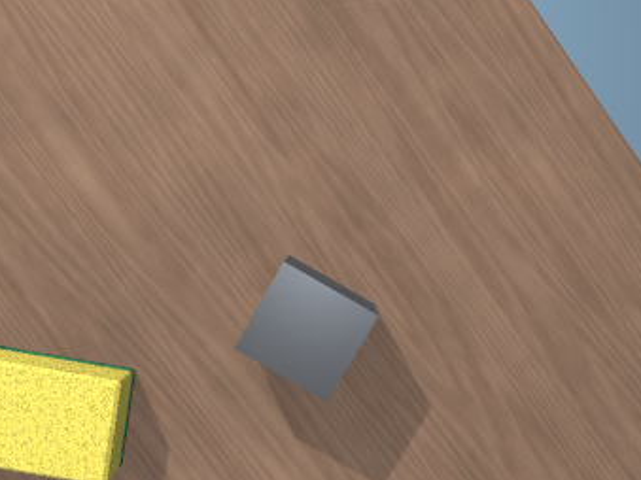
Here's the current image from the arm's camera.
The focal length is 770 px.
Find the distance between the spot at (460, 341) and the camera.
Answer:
roughly 409 mm
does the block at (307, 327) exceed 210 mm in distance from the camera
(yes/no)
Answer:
yes
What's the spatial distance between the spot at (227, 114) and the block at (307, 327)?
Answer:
roughly 120 mm
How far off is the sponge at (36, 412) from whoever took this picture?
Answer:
roughly 385 mm
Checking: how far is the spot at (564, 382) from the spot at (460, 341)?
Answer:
roughly 60 mm
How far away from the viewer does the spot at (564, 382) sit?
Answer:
roughly 409 mm
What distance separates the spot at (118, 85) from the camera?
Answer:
roughly 406 mm
